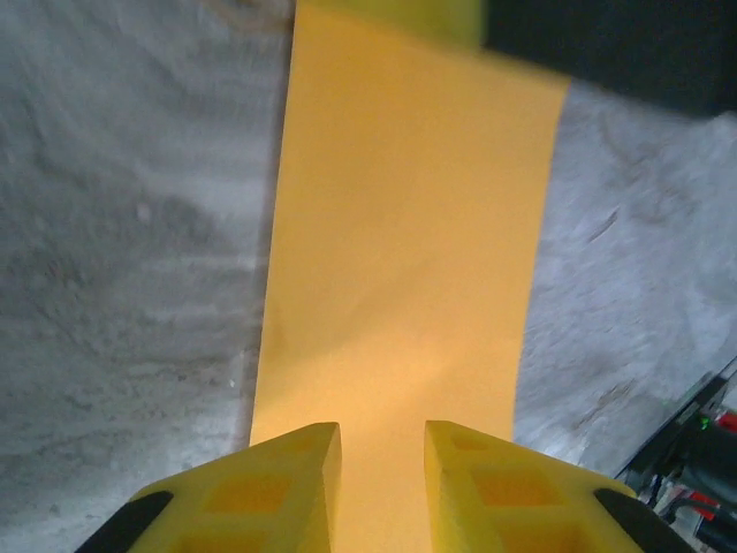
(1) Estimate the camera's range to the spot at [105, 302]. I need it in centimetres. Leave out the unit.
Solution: 7.8
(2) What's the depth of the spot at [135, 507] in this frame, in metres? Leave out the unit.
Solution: 0.060
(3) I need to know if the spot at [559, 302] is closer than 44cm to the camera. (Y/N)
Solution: Y
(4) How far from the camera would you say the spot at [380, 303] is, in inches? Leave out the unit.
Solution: 4.8
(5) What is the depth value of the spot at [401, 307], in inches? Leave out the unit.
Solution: 5.0
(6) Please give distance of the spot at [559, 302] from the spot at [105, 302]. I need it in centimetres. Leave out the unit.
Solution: 16.3
